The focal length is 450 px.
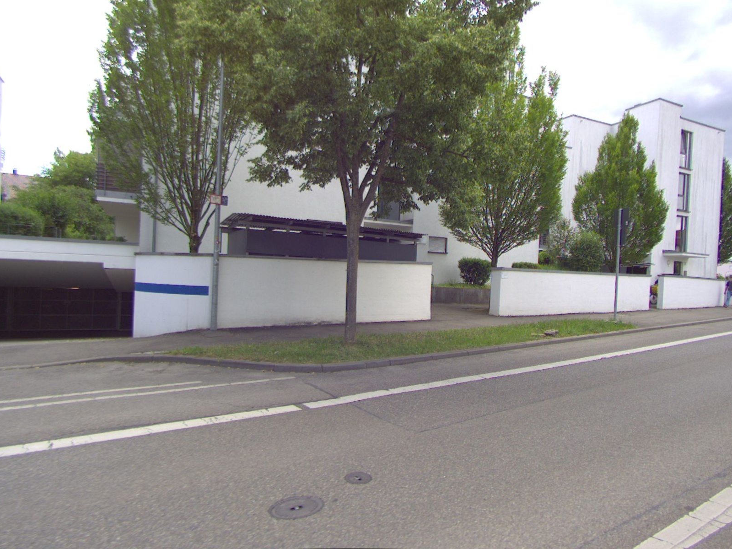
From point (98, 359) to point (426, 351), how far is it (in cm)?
566

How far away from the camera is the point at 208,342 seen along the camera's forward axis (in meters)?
8.69

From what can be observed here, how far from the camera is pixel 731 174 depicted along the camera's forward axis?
35.8m

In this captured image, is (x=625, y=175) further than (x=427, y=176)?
Yes

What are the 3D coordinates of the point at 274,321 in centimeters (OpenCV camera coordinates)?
(-223, 111, 1090)

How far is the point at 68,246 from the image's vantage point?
1324 centimetres

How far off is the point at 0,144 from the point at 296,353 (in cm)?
2860

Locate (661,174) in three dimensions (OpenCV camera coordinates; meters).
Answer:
(20.18, -6.57, 31.48)

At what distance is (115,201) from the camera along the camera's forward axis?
1657cm

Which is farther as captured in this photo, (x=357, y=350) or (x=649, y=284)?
(x=649, y=284)

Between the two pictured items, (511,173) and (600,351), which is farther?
(600,351)

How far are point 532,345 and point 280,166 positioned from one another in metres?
6.48

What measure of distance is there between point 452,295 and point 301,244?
31.9ft

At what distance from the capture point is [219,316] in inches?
401

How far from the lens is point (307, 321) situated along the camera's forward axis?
11401mm

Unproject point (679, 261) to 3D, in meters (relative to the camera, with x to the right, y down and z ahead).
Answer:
(22.20, -0.85, 32.60)

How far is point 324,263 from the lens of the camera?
1168cm

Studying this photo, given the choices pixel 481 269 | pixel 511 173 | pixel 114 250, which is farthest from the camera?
pixel 481 269

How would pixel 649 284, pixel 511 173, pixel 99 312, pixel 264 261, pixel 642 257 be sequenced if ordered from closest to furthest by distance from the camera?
pixel 511 173
pixel 264 261
pixel 99 312
pixel 649 284
pixel 642 257

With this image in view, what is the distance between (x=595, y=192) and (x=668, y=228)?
10.4m

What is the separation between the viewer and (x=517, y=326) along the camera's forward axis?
12.1 meters

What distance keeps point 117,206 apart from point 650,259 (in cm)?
3238

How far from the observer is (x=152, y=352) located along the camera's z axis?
7.67 m
